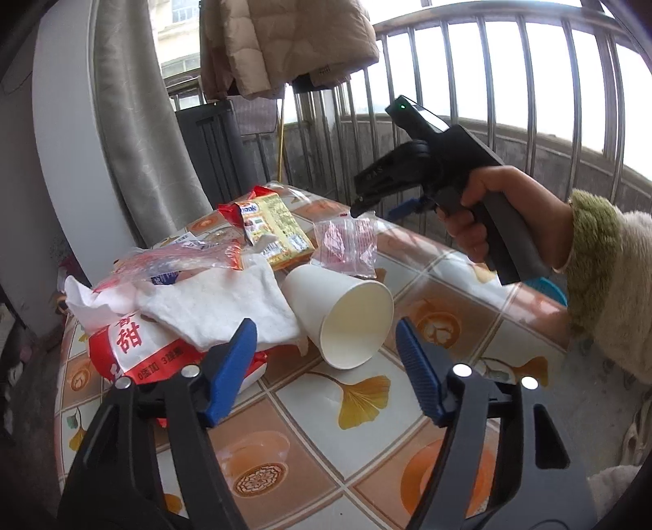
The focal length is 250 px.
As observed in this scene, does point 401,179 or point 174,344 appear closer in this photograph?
point 174,344

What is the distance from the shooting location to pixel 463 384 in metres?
0.063

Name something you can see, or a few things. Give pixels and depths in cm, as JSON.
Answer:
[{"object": "white paper cup", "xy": [340, 316], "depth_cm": 16.3}]

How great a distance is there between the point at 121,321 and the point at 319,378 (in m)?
0.169

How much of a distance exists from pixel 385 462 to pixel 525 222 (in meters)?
0.198

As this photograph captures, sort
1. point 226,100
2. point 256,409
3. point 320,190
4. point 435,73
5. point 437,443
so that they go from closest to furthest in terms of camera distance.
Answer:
point 437,443
point 256,409
point 435,73
point 226,100
point 320,190

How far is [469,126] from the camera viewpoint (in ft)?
2.331

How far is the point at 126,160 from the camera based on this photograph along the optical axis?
58.5 cm

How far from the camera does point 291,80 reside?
70.4 cm

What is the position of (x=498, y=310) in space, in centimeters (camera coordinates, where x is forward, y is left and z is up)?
(19.7, -16.4, -4.8)

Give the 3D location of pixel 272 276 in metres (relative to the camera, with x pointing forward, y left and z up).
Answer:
(0.204, 0.046, -0.013)

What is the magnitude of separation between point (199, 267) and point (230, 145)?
2.792 ft

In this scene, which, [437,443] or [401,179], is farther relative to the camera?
[401,179]

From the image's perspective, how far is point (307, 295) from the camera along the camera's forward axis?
0.604ft

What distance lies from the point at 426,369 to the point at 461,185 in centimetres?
16.6

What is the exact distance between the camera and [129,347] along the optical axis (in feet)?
0.436

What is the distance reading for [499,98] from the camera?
20.77 inches

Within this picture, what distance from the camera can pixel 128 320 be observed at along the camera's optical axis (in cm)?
14.6
